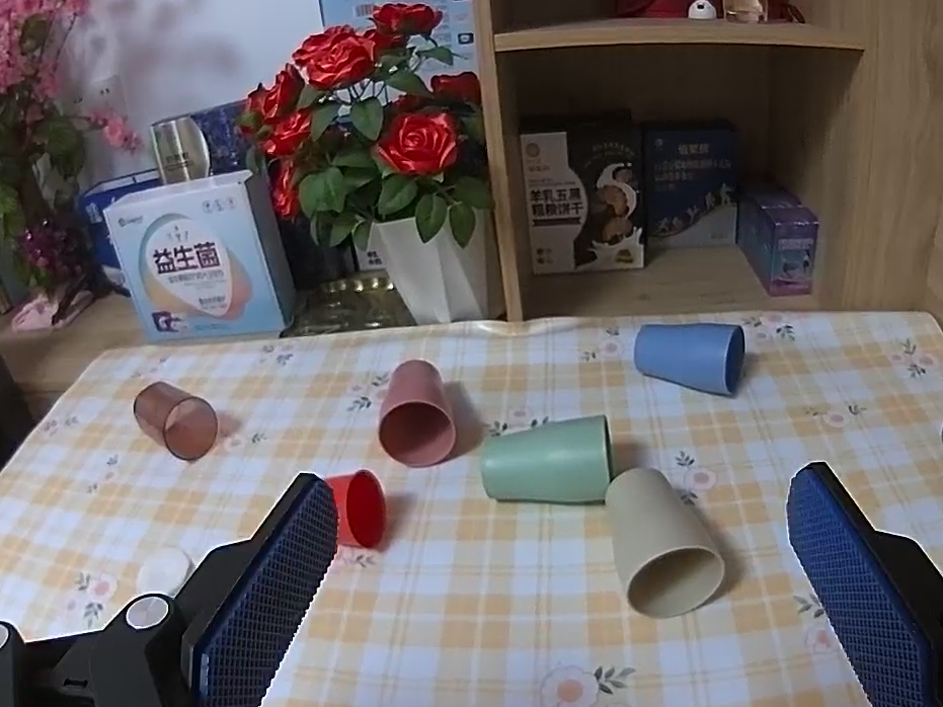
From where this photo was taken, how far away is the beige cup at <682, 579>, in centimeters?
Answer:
approximately 42.2 centimeters
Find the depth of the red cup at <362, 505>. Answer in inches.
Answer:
approximately 18.9 inches
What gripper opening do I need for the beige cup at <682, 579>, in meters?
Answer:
approximately 0.066 meters
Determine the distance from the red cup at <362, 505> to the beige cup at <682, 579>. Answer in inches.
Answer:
approximately 10.2 inches
